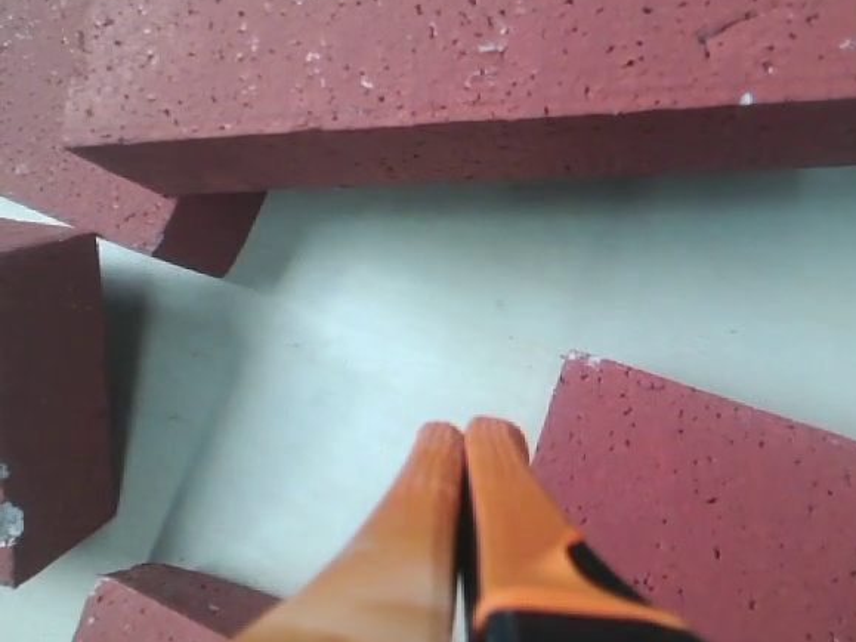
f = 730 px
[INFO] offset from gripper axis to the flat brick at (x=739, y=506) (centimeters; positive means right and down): [8, 6]
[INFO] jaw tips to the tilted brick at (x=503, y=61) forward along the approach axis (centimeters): 10
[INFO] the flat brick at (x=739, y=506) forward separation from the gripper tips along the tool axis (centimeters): 7
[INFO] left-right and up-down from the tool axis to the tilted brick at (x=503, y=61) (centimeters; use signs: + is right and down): [1, -6]
